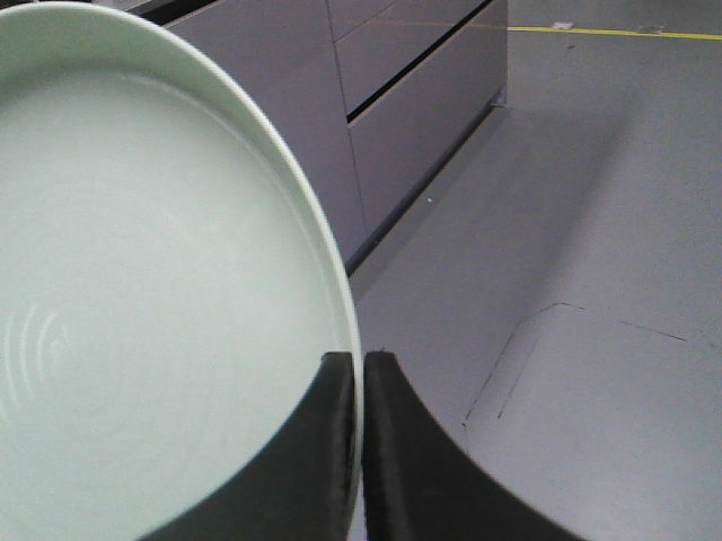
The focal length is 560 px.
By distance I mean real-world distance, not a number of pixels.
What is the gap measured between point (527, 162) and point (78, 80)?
6.762 ft

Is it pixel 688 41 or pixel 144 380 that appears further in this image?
pixel 688 41

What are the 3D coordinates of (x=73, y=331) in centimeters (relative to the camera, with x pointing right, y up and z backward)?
(-7.9, -2.2, -15.6)

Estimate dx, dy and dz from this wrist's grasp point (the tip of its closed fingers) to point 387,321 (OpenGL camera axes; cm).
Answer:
(8.0, -16.2, -141.1)

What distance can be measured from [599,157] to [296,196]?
211.6 centimetres

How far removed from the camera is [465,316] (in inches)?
59.17

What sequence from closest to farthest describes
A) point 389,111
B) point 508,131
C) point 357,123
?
point 357,123 → point 389,111 → point 508,131

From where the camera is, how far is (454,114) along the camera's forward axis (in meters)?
2.00

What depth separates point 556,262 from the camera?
63.83 inches

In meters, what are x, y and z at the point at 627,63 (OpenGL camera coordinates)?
(1.263, 0.887, -2.631)

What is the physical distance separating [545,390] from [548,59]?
6.740ft

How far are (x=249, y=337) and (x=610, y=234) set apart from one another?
172.7cm

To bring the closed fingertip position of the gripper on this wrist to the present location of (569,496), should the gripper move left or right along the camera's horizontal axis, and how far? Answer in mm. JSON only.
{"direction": "right", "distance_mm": 408}

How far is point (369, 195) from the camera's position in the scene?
1616mm

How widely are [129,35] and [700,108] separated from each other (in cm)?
255.0

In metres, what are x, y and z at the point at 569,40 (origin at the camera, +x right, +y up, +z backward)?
(1.113, 1.124, -2.962)

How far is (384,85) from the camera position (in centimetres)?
154.7

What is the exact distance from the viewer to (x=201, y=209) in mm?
149

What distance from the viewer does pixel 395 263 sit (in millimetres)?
1725

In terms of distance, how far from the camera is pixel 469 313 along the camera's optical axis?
4.946ft

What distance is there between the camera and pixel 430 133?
187.5 cm

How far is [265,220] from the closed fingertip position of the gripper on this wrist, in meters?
0.05

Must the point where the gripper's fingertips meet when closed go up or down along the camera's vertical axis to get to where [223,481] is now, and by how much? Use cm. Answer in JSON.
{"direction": "down", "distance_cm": 2.8}

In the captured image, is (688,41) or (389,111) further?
(688,41)

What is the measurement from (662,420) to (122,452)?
1284mm

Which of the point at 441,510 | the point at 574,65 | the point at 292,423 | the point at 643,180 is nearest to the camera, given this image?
the point at 441,510

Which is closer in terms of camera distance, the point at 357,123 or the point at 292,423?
the point at 292,423
